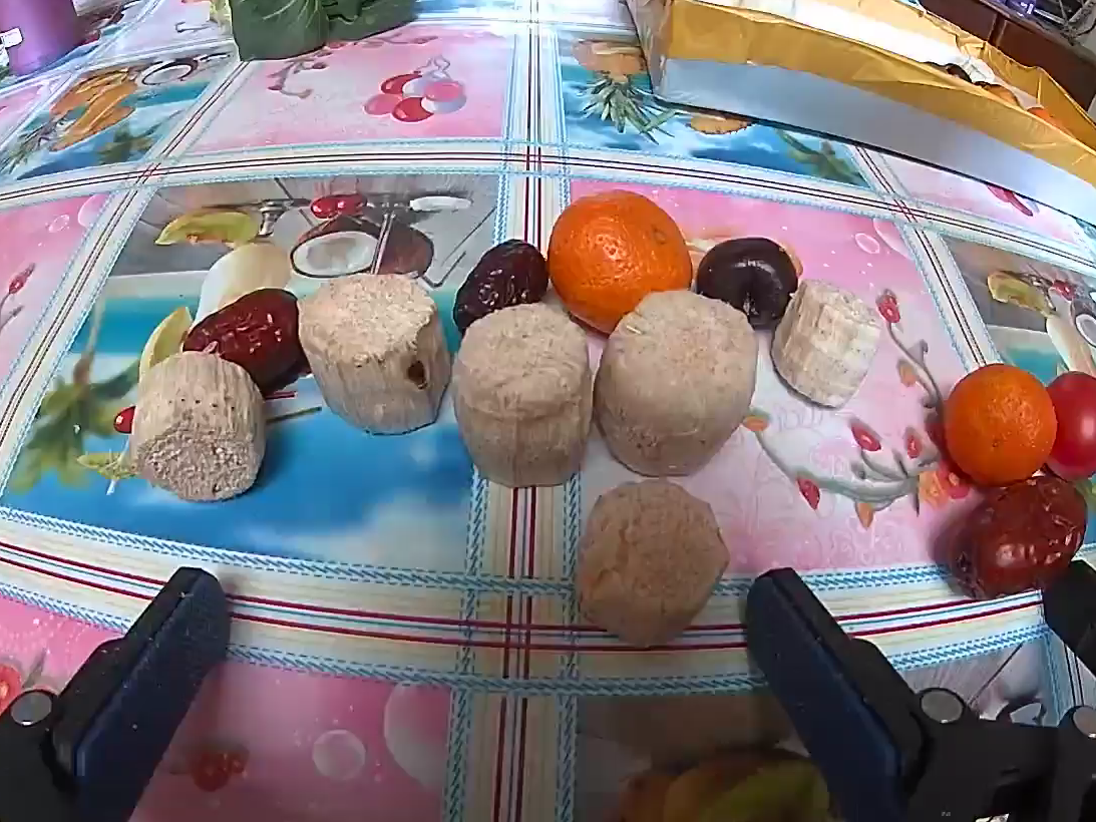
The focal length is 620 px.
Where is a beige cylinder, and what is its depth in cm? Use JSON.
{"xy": [520, 375], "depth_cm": 10.8}
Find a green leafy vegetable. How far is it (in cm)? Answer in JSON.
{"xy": [292, 0], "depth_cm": 25.3}
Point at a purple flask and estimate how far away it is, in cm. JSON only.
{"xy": [47, 9], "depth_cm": 29.1}
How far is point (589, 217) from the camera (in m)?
0.134
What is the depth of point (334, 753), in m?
0.094
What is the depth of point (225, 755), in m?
0.092
